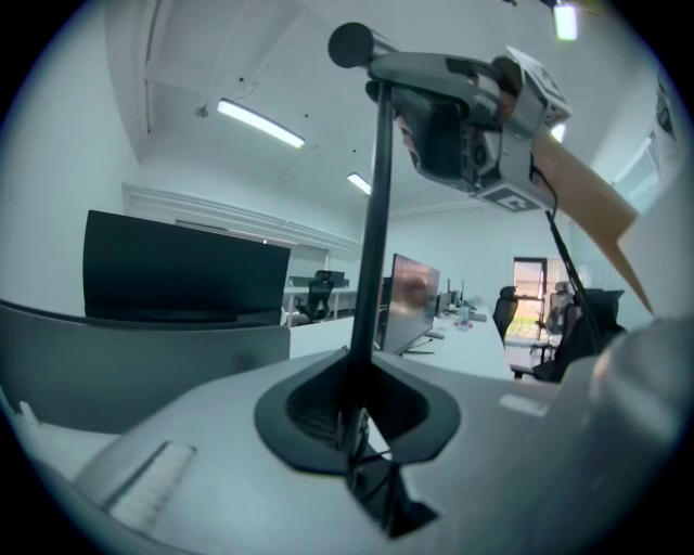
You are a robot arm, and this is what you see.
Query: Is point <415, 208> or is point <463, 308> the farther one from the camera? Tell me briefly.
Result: Point <415, 208> lies farther out.
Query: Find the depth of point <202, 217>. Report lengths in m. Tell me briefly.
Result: The depth is 2.27 m.
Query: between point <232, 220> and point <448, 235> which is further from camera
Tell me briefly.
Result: point <448, 235>
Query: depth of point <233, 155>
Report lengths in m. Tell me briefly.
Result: It's 2.37 m away.
